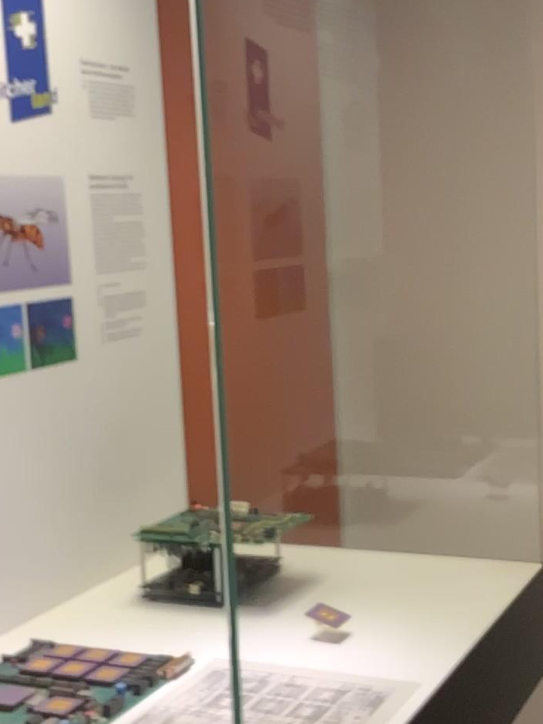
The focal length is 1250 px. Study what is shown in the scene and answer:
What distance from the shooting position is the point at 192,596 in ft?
5.35

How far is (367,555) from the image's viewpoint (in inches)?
70.7

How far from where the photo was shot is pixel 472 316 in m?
2.46

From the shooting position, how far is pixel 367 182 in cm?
253

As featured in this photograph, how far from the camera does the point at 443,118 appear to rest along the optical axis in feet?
8.01

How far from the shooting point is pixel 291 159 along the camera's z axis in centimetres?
235

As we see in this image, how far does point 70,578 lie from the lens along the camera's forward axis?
1751mm

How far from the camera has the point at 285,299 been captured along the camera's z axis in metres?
2.40

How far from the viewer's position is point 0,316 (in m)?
1.36
